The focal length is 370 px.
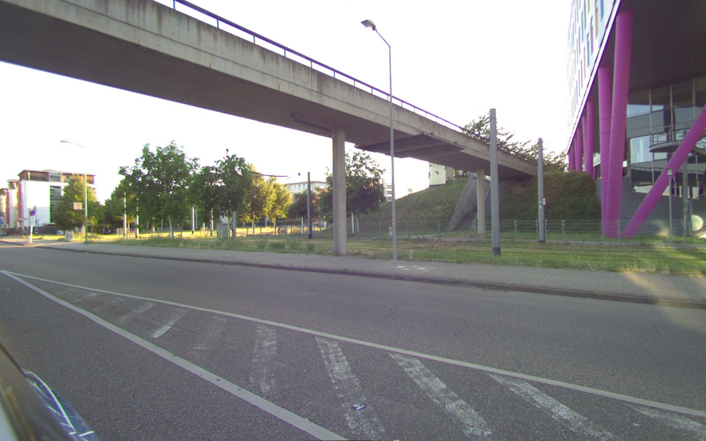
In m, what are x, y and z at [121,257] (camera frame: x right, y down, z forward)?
(-12.15, 1.99, 19.70)

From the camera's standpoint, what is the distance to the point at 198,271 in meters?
12.6

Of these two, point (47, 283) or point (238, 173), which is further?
point (238, 173)

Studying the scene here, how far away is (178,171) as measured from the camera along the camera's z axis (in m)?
27.3

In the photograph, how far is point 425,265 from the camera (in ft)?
41.0

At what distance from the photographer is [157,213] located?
29290 mm

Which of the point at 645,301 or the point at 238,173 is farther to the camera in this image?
the point at 238,173

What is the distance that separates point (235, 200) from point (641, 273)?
2095 centimetres

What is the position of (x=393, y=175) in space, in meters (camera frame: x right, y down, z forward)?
(1.79, -1.64, 14.30)

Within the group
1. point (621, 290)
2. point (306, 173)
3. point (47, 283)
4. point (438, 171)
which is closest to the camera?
point (621, 290)

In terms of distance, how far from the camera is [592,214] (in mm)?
30171

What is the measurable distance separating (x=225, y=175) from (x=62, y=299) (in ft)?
55.2

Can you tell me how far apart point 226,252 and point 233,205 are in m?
5.96

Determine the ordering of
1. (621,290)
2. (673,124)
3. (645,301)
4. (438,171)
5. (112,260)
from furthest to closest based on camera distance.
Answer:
(438,171) > (673,124) > (112,260) > (621,290) > (645,301)

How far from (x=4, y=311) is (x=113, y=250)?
64.0 feet

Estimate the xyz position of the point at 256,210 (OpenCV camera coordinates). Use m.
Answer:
(-13.46, -1.32, 54.48)

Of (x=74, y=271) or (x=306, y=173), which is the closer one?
(x=74, y=271)

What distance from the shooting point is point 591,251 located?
17250 mm

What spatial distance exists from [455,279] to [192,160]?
86.7 feet

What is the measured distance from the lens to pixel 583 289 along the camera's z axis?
8049 millimetres

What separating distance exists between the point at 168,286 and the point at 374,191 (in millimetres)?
24563

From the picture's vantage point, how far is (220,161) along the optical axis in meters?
23.8

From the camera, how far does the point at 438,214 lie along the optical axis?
4019 cm
